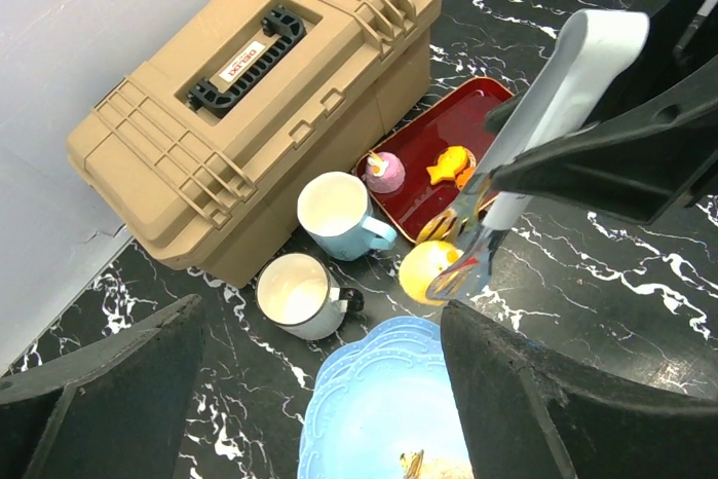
[request] If a tool sweeps the round yellow toy cake @ [425, 269] leftward in the camera image, does the round yellow toy cake @ [425, 269] get closer to the white mug @ [297, 293]?
[reply] yes
[request] Which direction should a lid resting on the white mug @ [297, 293] be shifted in the image to cover the round yellow toy cake @ [425, 269] instead, right or left?
[reply] right
